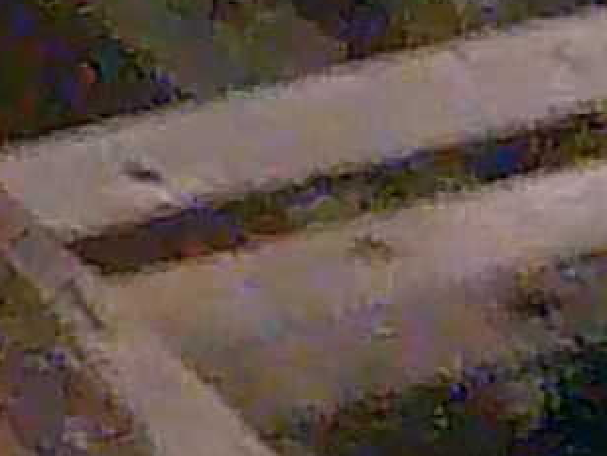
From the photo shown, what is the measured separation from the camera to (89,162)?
0.619 m

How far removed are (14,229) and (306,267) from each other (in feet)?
0.394

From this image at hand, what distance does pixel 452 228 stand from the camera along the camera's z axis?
624 mm

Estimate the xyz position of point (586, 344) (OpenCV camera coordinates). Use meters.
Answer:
(0.112, 0.046, 0.600)

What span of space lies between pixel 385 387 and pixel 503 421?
0.155ft

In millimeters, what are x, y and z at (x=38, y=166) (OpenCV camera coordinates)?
(-110, -25, 617)

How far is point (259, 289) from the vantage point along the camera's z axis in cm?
61.1

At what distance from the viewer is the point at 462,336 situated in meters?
0.606

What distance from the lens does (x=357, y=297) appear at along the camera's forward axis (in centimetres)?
61.3

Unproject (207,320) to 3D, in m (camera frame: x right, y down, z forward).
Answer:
(-0.039, 0.037, 0.604)

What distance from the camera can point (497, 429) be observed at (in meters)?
0.584

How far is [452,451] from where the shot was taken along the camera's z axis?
1.898 feet

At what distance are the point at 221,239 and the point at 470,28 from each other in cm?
14.6

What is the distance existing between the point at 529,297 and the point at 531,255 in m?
0.018

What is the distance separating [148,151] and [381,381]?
13.6cm

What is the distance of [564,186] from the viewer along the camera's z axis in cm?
62.9

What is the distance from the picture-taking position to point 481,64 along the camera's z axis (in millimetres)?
644

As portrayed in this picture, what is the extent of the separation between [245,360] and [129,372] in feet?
0.153
